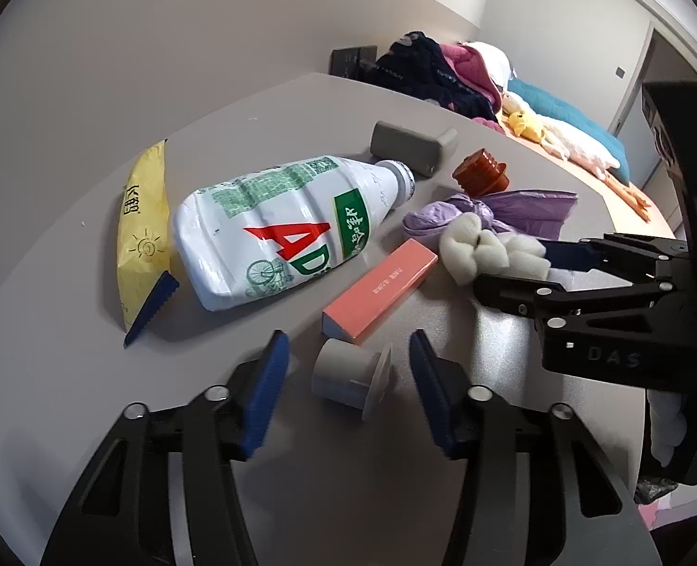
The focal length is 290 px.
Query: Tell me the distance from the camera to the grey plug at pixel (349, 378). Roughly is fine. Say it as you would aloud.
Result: one hundred one millimetres
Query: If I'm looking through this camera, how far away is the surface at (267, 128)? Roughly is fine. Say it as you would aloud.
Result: two hundred forty-five millimetres
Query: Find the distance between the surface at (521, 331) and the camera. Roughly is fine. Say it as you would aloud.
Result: one hundred forty-eight millimetres
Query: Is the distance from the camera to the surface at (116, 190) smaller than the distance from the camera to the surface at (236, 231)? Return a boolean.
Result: false
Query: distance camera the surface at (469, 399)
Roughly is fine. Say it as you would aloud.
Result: seventy-two millimetres
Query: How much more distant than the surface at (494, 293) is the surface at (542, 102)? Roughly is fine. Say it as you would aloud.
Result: one thousand seventy-four millimetres
